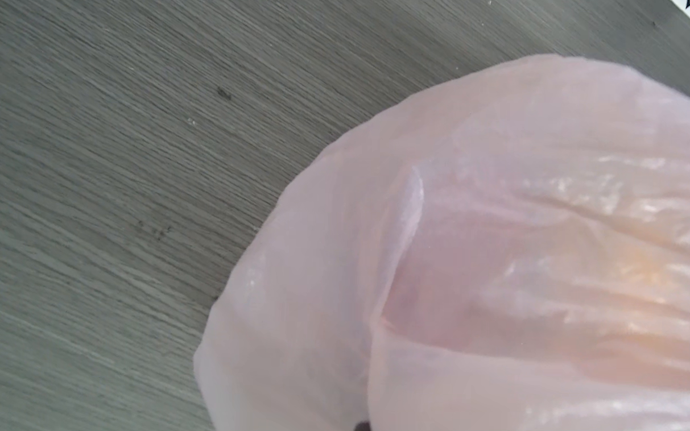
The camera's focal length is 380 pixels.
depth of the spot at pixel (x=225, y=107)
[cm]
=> I'd estimate 22.6 centimetres.
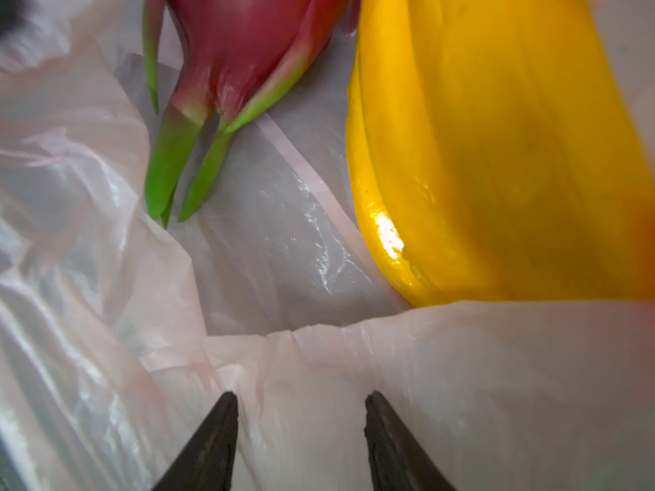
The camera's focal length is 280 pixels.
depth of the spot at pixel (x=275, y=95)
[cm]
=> I'd estimate 12.7 centimetres.
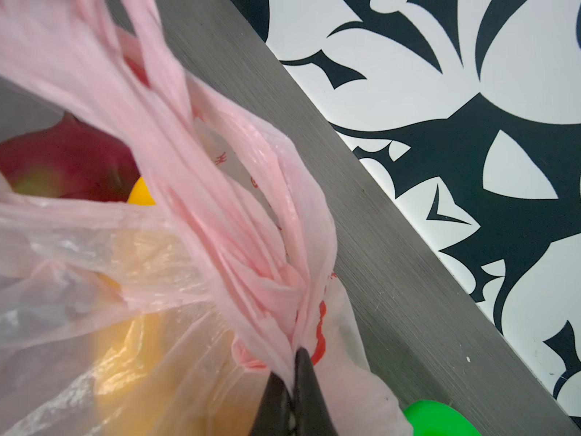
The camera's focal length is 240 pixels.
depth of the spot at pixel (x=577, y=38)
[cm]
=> I'd estimate 26.5 centimetres.
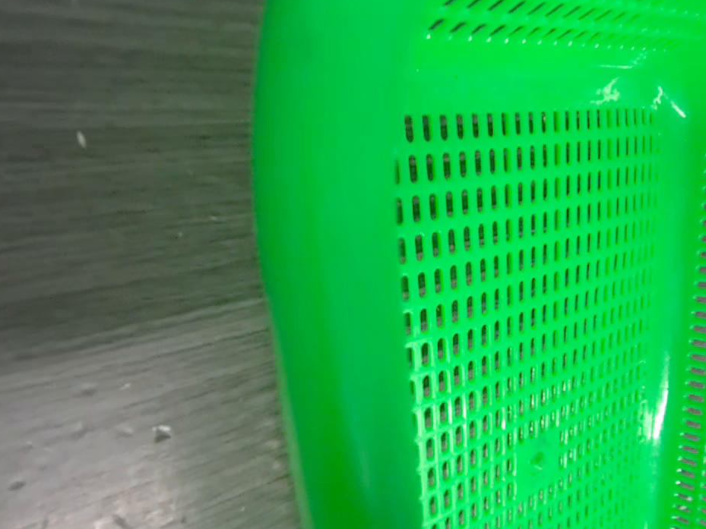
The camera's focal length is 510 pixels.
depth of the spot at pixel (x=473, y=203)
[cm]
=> I'd estimate 17.2 centimetres.
